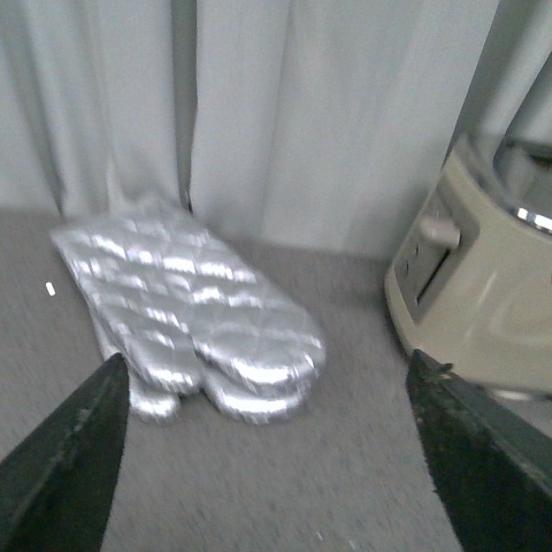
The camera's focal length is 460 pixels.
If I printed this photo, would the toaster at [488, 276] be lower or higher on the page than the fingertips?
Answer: Higher
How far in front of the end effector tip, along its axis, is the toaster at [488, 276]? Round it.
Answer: 9in
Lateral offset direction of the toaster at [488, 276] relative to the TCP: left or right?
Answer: Right
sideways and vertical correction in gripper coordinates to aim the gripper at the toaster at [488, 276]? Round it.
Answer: Right by 8in and down by 4in
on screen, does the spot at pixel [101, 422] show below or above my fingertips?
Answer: Below
